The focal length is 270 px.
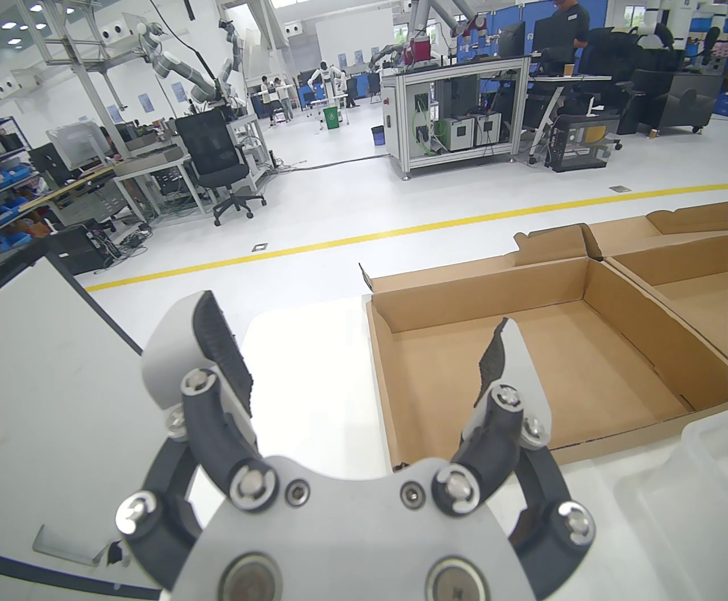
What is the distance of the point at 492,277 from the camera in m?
0.374

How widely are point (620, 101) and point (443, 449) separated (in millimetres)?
4046

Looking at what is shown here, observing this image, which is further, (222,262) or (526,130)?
(526,130)

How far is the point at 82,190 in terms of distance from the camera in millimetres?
2780

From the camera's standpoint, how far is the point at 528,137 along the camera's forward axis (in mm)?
2958

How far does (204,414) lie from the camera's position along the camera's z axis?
7.4cm

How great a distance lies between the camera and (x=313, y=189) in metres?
3.158

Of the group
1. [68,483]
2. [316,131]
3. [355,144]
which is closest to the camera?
[68,483]

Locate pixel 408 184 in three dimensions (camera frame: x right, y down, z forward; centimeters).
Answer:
(54.8, -121.8, 275.4)

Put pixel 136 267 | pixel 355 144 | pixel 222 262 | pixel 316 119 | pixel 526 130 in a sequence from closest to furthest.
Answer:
pixel 222 262 < pixel 136 267 < pixel 526 130 < pixel 355 144 < pixel 316 119

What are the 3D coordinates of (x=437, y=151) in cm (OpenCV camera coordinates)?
(88.3, -163.4, 285.8)

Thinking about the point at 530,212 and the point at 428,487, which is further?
the point at 530,212

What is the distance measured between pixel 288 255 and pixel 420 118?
1948 millimetres

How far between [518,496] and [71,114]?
237.83 inches

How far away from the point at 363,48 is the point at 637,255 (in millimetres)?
7002

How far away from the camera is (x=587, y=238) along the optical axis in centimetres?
37.5

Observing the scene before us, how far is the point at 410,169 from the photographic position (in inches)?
111.96

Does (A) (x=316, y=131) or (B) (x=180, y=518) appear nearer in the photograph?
(B) (x=180, y=518)

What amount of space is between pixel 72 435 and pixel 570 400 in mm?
657

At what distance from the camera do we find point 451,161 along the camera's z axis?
110.85 inches

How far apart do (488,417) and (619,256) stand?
43.9 cm

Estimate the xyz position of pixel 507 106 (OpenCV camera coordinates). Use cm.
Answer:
(159.0, -206.4, 270.7)

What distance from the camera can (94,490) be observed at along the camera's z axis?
367 mm
